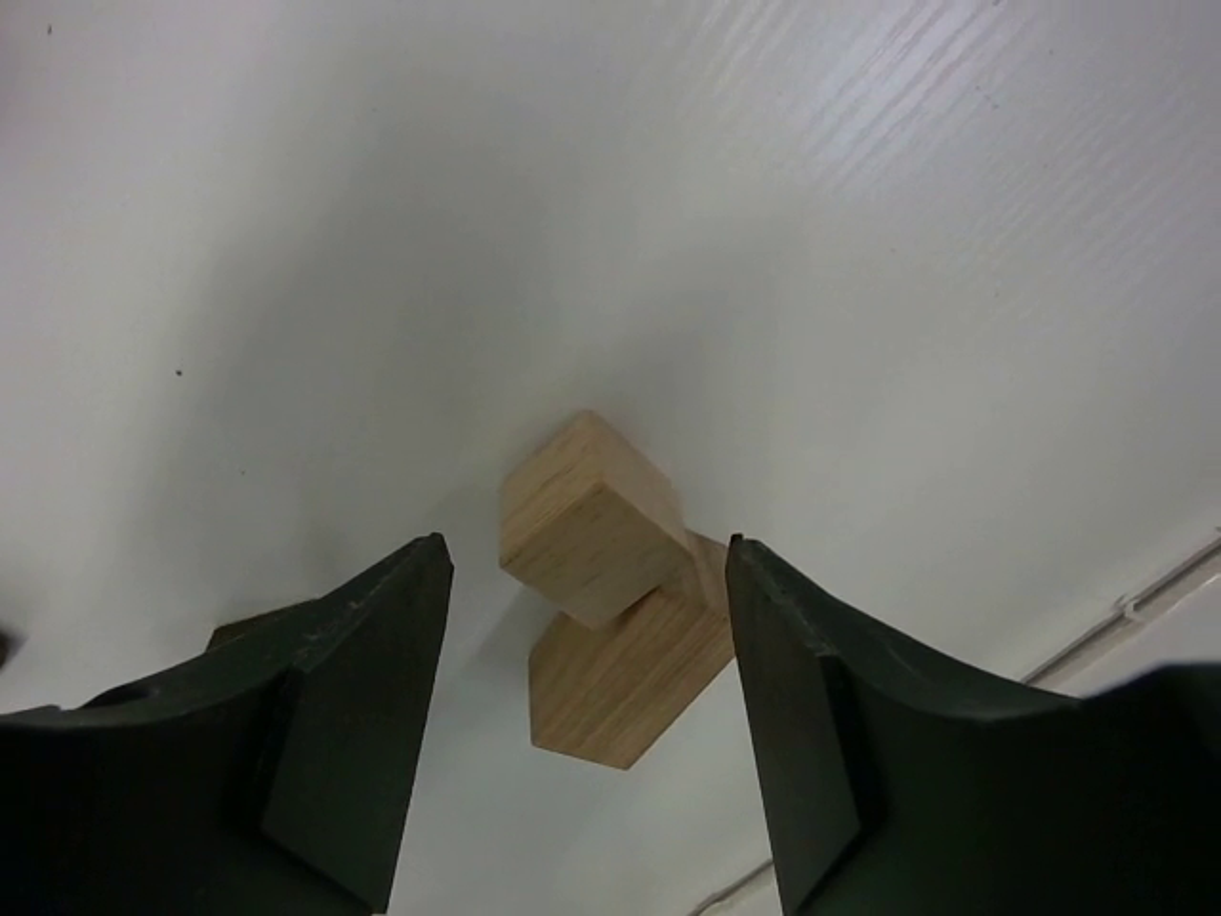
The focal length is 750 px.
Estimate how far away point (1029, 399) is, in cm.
18.2
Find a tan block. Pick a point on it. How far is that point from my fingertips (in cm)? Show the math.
Where the fingertips would meet: at (583, 552), depth ≈ 14.9 cm
Tan block: at (592, 516), depth ≈ 15.0 cm
Ahead = object depth − fingertip depth = 15.0 − 14.9 = 0.1 cm
Right of the fingertips ≈ 0.2 cm
Down from the fingertips ≈ -0.7 cm
Distance = √(ahead² + right² + down²) = √(0.1² + 0.2² + (-0.7)²) = 0.7 cm
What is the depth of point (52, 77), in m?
0.12
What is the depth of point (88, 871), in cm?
5.3
